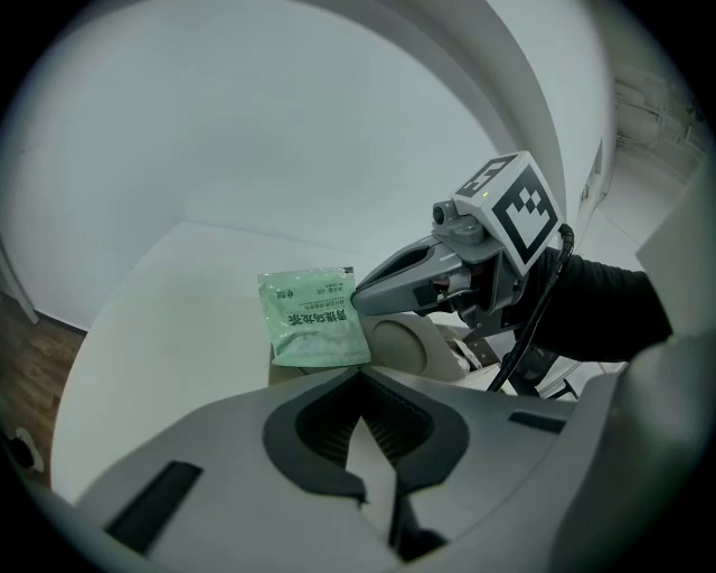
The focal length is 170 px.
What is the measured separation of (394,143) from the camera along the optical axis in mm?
349

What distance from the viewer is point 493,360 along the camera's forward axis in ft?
1.033

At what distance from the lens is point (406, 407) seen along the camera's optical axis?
0.202 ft

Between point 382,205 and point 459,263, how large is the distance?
41.0 cm

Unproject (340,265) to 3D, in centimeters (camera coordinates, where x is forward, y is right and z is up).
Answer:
(42.5, -4.4, 5.2)

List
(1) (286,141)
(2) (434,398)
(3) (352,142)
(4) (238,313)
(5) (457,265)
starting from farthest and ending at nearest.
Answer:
(3) (352,142) > (1) (286,141) > (4) (238,313) > (5) (457,265) > (2) (434,398)

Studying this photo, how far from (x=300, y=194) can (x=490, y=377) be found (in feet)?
2.125

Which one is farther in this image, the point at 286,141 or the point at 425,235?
the point at 425,235

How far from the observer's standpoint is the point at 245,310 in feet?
0.711

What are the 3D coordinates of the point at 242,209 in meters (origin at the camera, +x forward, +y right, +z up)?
(0.342, -0.280, 0.186)

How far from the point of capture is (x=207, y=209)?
1.009 ft

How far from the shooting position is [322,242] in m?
0.469

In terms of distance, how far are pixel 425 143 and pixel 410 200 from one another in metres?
0.170

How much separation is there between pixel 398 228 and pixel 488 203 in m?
0.462

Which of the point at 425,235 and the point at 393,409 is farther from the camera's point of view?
the point at 425,235

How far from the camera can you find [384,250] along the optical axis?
1.817ft

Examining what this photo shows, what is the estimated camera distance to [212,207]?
30.9cm
